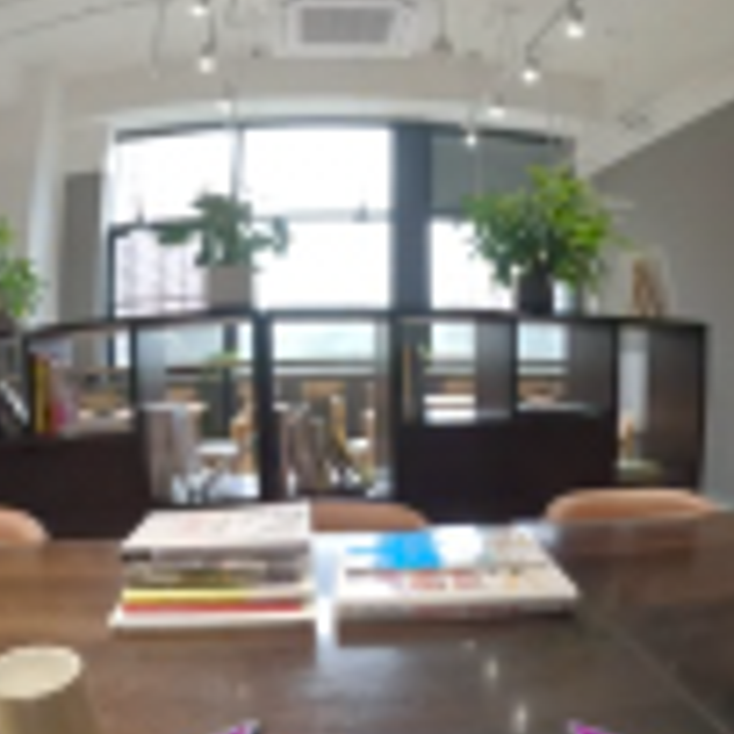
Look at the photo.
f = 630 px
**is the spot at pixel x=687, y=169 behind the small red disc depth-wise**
Not visible.

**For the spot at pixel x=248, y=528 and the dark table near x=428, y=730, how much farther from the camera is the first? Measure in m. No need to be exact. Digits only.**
0.35

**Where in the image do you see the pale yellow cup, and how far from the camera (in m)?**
x=46, y=723, 0.33m

